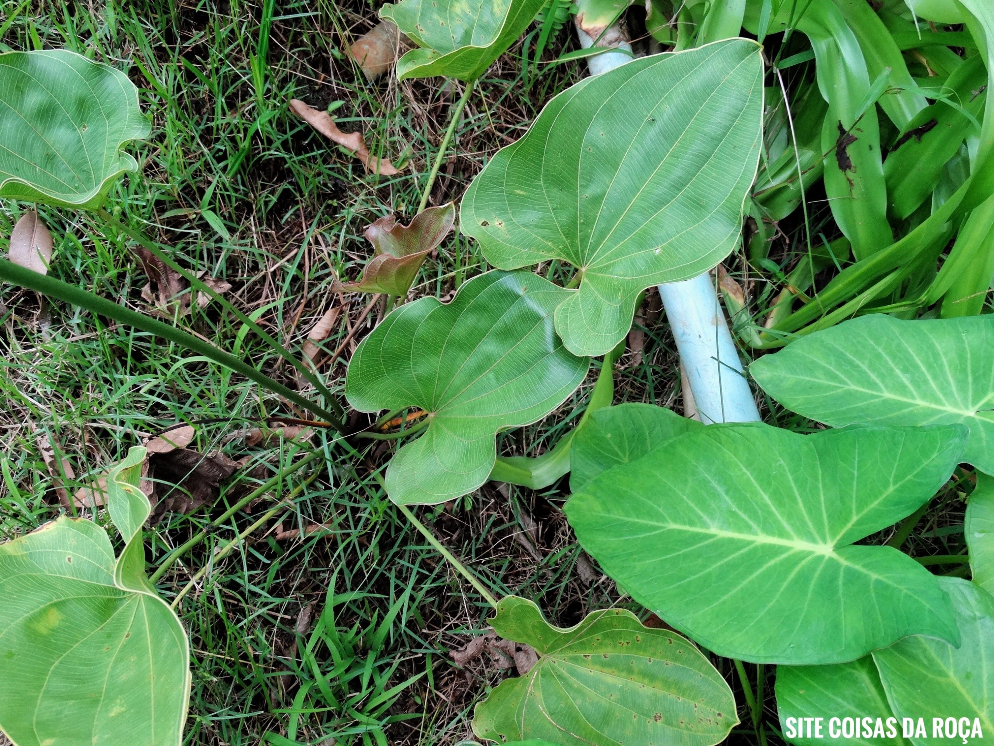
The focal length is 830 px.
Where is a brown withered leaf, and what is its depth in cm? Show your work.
Location: (402, 250)
Endpoints: (352, 291), (453, 203)
Span in pixels = √((453 − 352)² + (291 − 203)²) = 134 px
True span ≈ 11.7 cm
Distance = focal length × true span / span in pixels = 830 × 11.7 / 134 = 72.5 cm
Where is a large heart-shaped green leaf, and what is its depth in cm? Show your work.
Location: (774, 536)
Endpoints: (572, 524), (932, 578)
Span in pixels = √((932 − 572)² + (578 − 524)²) = 364 px
True span ≈ 27.2 cm
Distance = focal length × true span / span in pixels = 830 × 27.2 / 364 = 62.0 cm
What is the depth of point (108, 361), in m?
0.915
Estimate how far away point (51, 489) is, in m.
0.900
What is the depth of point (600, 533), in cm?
62.9
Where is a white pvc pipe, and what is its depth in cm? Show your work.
Location: (695, 314)
Endpoints: (579, 28), (730, 419)
Span in pixels = √((730 − 579)² + (419 − 28)²) = 419 px
True span ≈ 43.4 cm
Distance = focal length × true span / span in pixels = 830 × 43.4 / 419 = 86.0 cm
